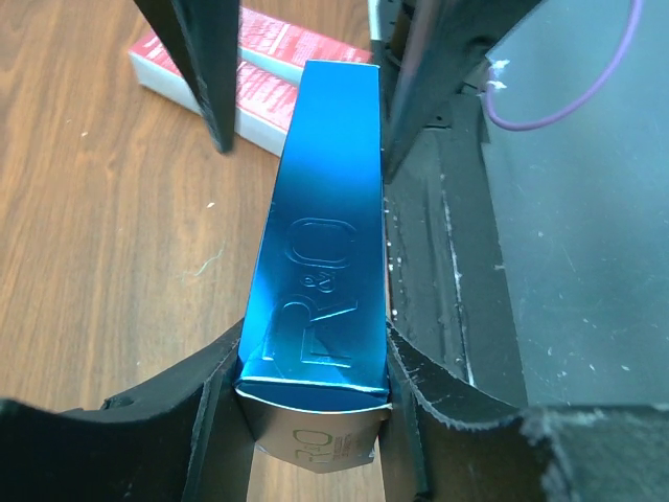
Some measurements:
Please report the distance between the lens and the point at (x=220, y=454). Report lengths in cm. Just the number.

8.3

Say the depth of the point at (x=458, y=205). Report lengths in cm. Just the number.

40.3

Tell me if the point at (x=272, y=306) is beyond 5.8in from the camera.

no

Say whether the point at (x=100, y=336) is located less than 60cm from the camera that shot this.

yes

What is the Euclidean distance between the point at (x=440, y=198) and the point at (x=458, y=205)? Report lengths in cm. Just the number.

1.9

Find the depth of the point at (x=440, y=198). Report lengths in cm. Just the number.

40.4

